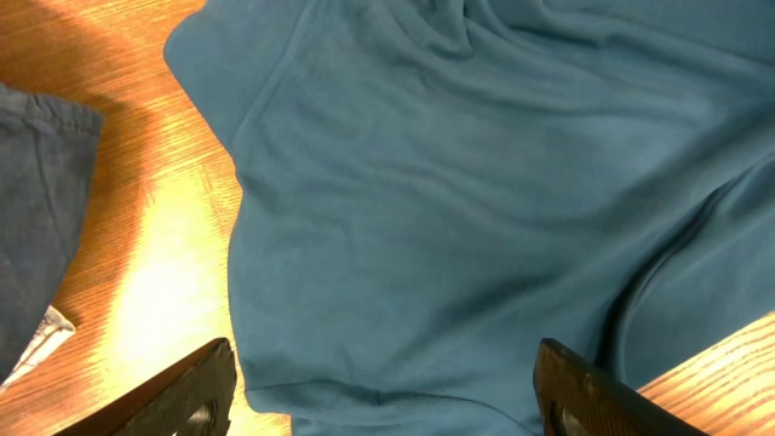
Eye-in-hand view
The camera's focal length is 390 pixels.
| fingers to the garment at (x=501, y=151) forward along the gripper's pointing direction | 21 centimetres |
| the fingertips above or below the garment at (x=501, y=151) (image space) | Below |
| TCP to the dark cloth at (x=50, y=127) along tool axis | 13 centimetres |
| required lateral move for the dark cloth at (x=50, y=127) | Left |
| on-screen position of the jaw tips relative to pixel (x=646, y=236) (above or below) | Below |
